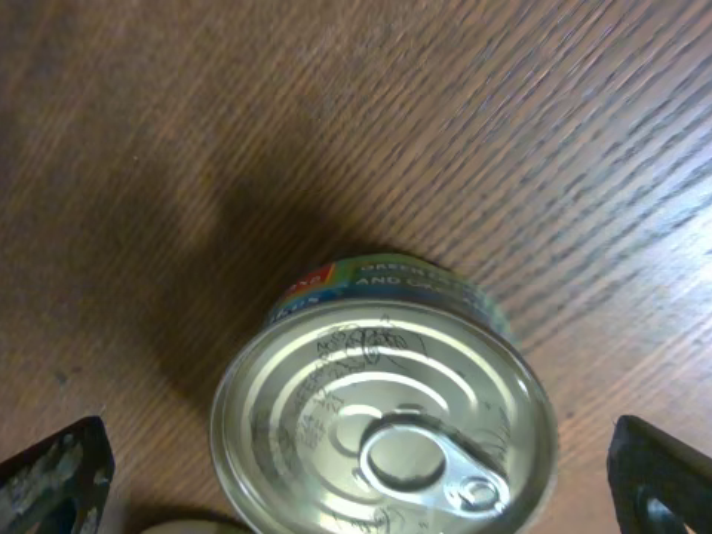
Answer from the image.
The distance from the camera to point (63, 196) comes out to 13 cm.
The depth of point (312, 79) is 11 cm.
The z-distance from the camera to point (668, 68) is 11 cm.
From where the picture was taken, point (686, 28) is about 10 cm away.
In this image, the depth of point (696, 272) is roughly 12 cm.
From where the picture was taken, point (334, 137) is about 12 cm away.
Point (279, 140) has a depth from the camera of 12 cm.
